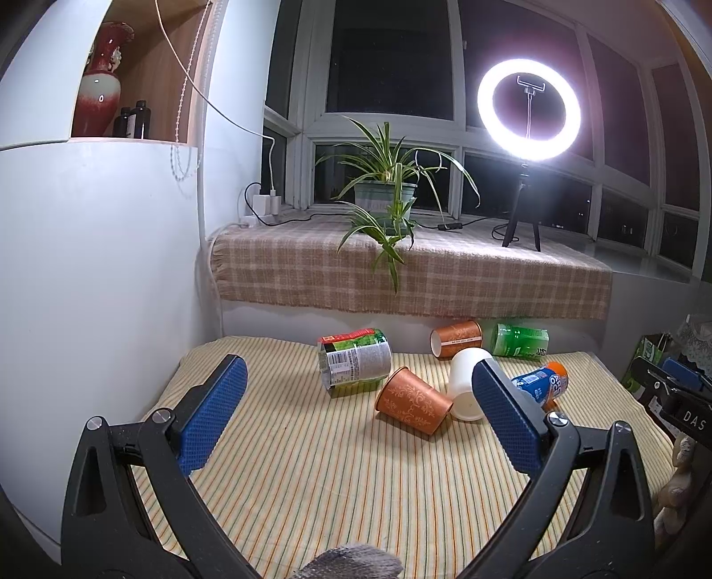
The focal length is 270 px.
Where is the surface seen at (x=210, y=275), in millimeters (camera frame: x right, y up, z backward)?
(-299, 15, -502)

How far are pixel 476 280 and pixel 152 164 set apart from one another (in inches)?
23.95

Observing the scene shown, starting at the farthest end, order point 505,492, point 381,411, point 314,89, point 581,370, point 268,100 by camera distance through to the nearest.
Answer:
point 314,89 > point 268,100 > point 581,370 > point 381,411 > point 505,492

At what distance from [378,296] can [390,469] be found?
0.312 metres

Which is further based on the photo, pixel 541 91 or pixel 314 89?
pixel 314 89

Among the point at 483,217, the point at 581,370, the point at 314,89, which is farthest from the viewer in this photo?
the point at 483,217

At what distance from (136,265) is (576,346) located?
0.927 m

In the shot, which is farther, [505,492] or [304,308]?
[304,308]

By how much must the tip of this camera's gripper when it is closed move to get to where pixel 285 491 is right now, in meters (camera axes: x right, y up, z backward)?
(-0.076, -0.185, -0.089)

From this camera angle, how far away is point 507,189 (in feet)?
3.683

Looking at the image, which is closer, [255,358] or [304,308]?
[255,358]

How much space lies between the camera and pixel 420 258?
47.8 cm

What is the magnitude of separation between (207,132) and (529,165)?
709 millimetres

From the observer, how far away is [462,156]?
1070 mm

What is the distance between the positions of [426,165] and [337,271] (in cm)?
88.3

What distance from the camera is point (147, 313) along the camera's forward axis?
353mm

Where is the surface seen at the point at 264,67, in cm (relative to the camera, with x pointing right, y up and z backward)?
(-27.7, 64.0, -59.4)

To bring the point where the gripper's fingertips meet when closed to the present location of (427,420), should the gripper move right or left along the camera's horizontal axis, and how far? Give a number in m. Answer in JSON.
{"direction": "right", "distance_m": 0.083}

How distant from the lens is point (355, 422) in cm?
33.1

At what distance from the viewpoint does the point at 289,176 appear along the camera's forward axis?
1.109m

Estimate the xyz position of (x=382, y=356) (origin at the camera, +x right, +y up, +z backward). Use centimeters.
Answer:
(3.6, -10.4, -37.7)

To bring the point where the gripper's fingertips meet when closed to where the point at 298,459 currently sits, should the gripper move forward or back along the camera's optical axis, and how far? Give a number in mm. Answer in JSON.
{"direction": "forward", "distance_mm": 132}

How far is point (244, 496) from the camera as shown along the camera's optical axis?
0.202 meters

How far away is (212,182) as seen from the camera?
0.502m

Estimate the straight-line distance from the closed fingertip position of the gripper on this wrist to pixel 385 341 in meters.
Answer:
0.266

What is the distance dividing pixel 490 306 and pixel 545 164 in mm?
1079

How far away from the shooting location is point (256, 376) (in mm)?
402
